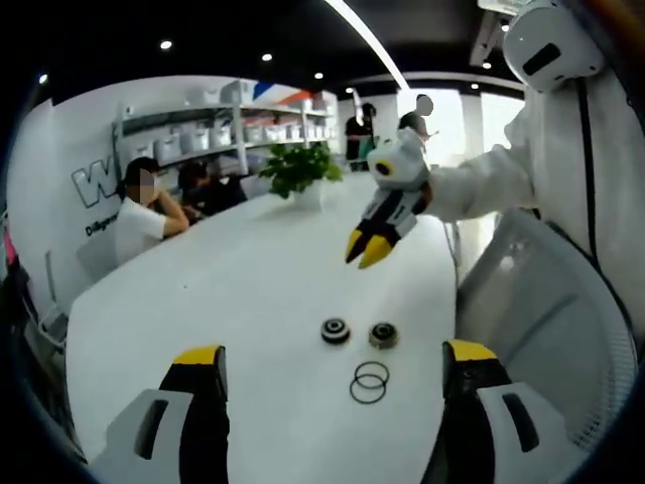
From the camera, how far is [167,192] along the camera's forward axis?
1.678m

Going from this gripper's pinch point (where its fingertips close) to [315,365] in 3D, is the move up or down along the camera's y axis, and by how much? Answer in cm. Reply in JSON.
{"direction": "down", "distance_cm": 10.2}

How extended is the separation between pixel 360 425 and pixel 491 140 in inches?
219.18

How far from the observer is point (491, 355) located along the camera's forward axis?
7.4 centimetres

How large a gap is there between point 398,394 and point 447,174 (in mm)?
323

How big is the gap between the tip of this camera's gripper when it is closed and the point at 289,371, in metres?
0.182

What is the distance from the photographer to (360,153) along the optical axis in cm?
204.6

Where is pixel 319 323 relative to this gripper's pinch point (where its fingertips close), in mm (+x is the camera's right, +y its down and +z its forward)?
(-19, 64, 216)

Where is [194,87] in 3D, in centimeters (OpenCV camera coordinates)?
(-178.2, -210.5, 179.0)

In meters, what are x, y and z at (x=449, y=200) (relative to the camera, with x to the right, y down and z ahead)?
(0.192, -0.075, 0.296)

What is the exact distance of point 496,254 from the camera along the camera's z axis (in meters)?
0.284

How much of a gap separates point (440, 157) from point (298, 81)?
3529 mm

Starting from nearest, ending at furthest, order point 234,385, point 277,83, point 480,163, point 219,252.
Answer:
point 234,385
point 480,163
point 219,252
point 277,83

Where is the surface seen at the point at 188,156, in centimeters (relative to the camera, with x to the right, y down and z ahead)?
(-138.0, -88.8, 163.9)

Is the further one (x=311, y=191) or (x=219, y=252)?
(x=311, y=191)

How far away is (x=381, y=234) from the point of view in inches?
10.76

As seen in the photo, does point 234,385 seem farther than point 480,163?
No

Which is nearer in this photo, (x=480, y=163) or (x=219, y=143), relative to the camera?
(x=480, y=163)

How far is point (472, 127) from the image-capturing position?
3.550m

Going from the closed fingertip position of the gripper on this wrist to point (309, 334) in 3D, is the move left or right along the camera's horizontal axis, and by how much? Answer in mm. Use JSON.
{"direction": "left", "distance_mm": 34}

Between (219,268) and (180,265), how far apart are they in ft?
0.603

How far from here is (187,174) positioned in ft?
3.990

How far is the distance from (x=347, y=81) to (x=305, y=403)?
203.32 inches

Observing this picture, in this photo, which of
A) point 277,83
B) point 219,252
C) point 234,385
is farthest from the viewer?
point 277,83

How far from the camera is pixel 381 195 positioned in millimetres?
312

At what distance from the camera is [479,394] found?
0.168 ft

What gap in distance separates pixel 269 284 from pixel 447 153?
516.1 centimetres
